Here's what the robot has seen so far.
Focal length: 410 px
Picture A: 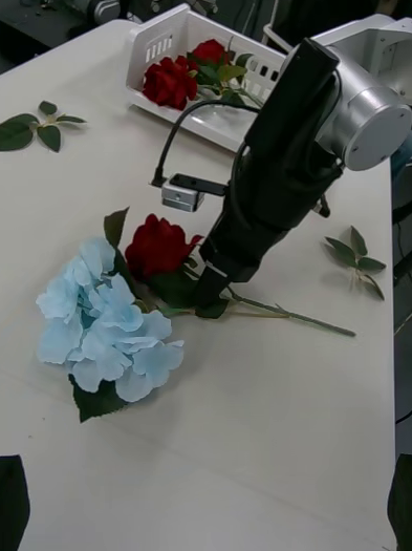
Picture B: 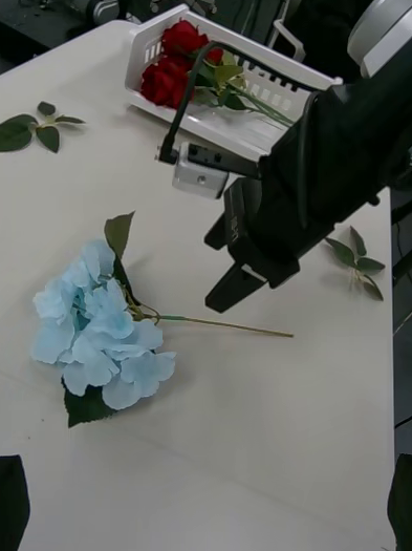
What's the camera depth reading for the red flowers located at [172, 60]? 72.1 cm
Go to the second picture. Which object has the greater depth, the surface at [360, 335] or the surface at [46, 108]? the surface at [46, 108]
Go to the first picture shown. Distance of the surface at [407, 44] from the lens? 36.1 cm
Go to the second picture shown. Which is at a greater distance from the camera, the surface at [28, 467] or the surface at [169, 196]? the surface at [169, 196]
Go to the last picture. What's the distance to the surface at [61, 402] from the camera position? 38.4 cm
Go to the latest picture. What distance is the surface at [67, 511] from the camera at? 33.4 cm
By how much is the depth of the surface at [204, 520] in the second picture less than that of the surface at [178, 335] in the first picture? 10.9 cm
